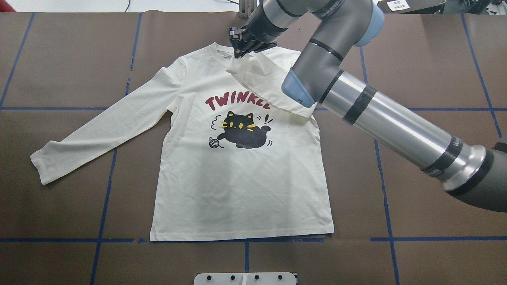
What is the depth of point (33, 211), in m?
0.77
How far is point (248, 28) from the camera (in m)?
0.59
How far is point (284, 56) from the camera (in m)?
0.97
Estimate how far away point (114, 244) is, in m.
0.75
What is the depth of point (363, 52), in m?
0.98
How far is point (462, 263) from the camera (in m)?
0.74
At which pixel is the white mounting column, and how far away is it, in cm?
(268, 278), 70.9 cm
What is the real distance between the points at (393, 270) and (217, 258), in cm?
46.8
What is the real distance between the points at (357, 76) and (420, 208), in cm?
45.8
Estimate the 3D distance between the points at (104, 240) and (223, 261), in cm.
32.9
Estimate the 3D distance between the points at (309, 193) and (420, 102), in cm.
49.4
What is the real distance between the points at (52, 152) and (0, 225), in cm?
22.9
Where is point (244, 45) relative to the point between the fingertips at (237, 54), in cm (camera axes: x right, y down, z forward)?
2.2, 0.1, -6.9
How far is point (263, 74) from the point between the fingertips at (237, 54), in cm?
14.1
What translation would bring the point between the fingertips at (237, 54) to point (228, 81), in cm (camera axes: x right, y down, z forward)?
-4.3, 2.0, 21.7
